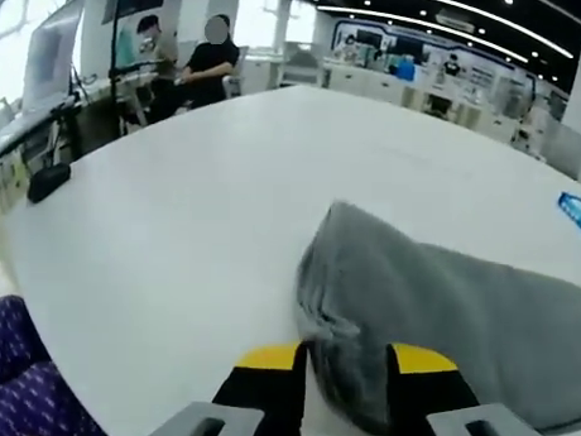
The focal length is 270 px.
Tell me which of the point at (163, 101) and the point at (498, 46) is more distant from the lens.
the point at (498, 46)
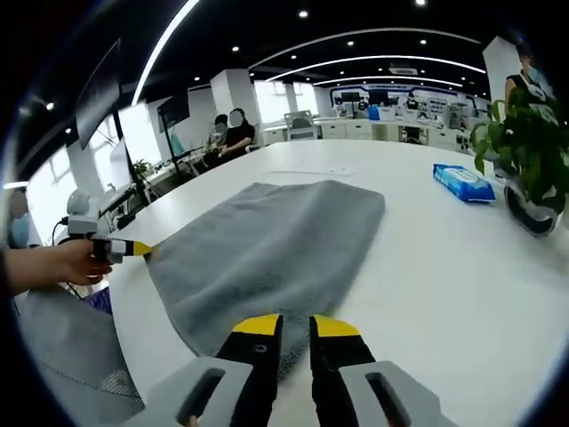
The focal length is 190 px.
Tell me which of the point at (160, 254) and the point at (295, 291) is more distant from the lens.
the point at (160, 254)
